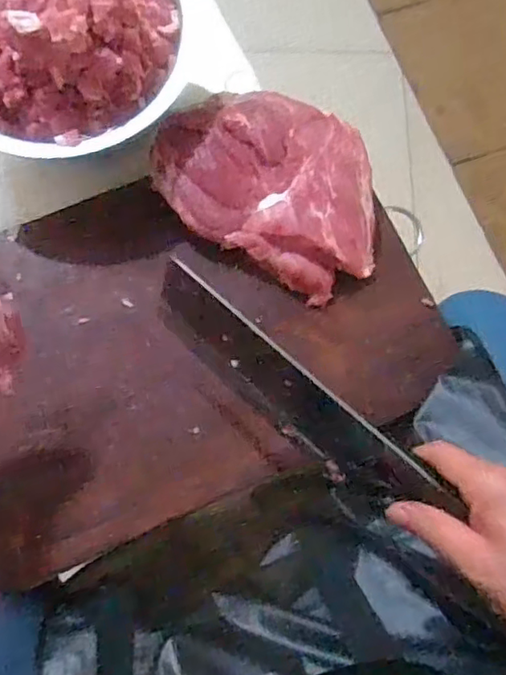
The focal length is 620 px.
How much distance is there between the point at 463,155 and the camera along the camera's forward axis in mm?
1178

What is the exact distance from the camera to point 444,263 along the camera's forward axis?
113.8 cm

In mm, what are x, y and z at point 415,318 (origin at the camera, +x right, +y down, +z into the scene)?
(157, -20, 608)

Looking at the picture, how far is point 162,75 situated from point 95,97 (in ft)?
0.25

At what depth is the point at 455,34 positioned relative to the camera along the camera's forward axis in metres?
1.13

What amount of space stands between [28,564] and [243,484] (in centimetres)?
20.2

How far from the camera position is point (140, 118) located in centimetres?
55.0

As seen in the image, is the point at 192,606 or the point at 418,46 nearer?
the point at 192,606

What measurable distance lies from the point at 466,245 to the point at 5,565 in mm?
905

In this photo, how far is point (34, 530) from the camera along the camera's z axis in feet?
1.83

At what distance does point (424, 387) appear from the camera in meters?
0.59

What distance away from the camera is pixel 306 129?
23.18 inches

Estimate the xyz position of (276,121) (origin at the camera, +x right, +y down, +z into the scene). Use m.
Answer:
(0.023, -0.209, 0.581)

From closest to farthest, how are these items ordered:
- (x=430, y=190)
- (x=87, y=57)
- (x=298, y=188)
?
(x=87, y=57)
(x=298, y=188)
(x=430, y=190)

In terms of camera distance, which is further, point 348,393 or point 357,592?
point 348,393

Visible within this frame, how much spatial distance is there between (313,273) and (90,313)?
8.69 inches

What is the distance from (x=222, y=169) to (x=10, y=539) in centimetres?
38.8

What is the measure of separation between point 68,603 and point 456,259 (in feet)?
2.86

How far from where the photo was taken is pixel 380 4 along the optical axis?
4.340 feet

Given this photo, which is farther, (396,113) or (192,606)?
(396,113)

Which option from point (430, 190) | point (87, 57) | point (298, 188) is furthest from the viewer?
point (430, 190)

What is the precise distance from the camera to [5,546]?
552 mm

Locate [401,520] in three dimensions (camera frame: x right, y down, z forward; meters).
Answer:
(0.095, 0.116, 0.413)
